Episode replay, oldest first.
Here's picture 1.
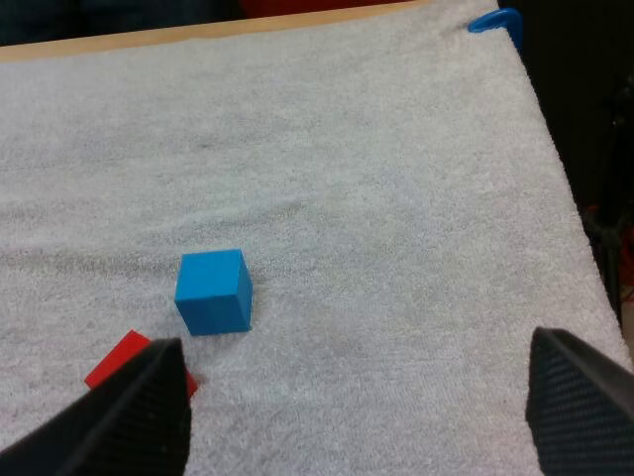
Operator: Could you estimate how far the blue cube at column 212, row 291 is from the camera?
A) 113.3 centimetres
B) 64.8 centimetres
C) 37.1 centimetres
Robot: C
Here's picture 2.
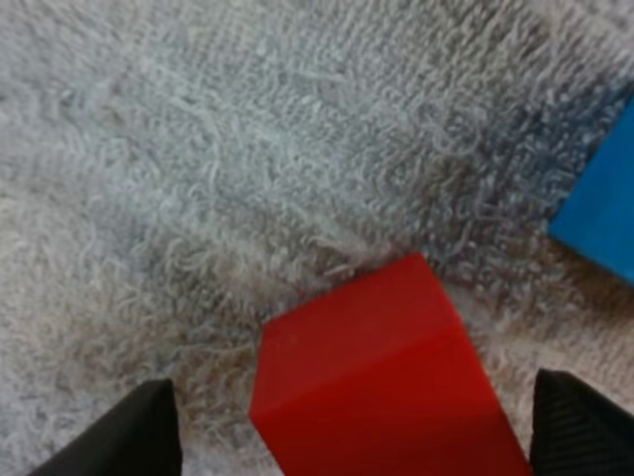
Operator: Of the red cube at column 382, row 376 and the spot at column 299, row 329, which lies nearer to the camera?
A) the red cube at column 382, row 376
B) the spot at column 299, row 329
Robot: A
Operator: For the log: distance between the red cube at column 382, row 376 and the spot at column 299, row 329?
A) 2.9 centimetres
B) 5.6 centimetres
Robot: A
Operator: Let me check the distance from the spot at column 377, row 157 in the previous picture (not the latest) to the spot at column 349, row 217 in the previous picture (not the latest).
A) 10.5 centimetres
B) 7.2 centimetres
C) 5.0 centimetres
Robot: B
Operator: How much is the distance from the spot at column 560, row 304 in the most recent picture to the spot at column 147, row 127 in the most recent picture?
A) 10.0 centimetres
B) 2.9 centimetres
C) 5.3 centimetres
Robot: A
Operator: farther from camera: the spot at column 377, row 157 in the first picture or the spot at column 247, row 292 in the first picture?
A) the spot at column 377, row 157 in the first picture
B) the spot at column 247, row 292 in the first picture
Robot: A
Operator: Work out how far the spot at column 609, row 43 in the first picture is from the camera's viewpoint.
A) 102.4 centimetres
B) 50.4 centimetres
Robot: A
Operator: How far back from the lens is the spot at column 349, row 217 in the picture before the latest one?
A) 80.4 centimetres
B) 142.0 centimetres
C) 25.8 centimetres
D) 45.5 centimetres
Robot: D
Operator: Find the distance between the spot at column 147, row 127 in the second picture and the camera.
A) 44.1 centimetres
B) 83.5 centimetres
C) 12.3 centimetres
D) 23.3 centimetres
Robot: C
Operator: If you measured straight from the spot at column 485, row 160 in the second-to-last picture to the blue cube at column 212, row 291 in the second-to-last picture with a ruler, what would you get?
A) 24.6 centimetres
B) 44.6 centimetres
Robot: A
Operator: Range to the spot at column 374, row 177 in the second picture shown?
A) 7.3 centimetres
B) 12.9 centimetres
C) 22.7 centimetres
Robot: B
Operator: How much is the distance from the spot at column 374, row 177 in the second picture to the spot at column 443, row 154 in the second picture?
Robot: 1.5 centimetres
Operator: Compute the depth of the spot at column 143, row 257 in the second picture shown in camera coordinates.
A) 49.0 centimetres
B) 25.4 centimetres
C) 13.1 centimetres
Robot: C
